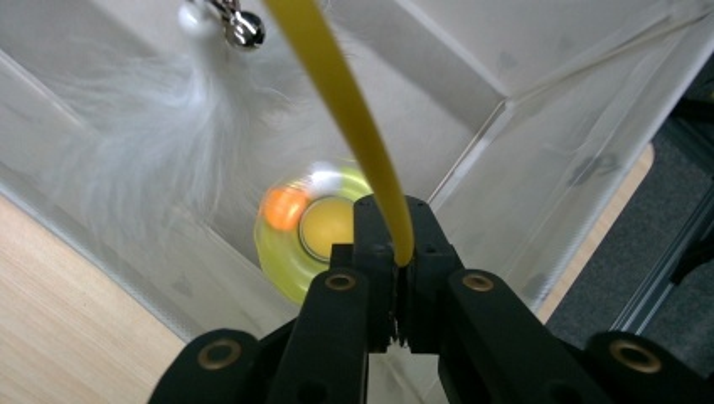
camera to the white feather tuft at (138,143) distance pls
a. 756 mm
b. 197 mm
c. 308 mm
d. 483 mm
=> c.
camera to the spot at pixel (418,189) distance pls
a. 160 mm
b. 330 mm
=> b.
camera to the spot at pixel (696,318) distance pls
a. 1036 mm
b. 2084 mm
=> a.
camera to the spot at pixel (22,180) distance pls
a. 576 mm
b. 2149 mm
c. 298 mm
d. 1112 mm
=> c.
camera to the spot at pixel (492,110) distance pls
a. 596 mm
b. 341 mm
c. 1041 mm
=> b.
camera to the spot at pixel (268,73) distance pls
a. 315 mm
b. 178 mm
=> a.
